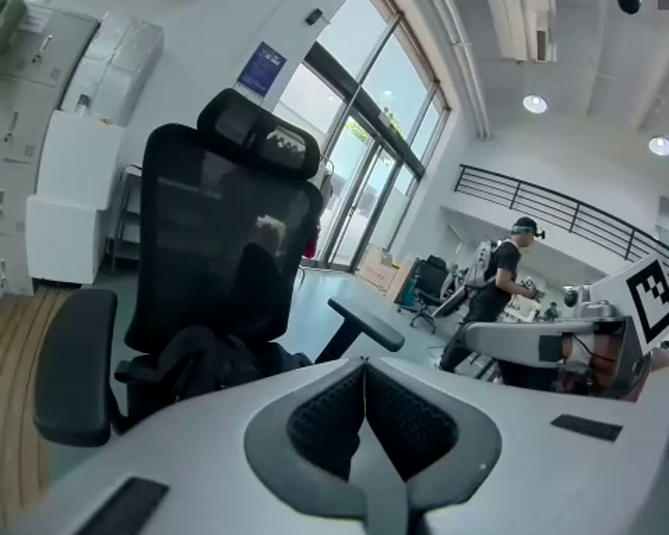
The distance from the person at (495, 291) to the spot at (381, 282) is two hundred forty-two centimetres.
The distance from the spot at (391, 173) to the spot at (416, 296) is two hundred thirty-two centimetres.
The distance from the spot at (453, 250) to the spot at (534, 157) is four hundred three centimetres.
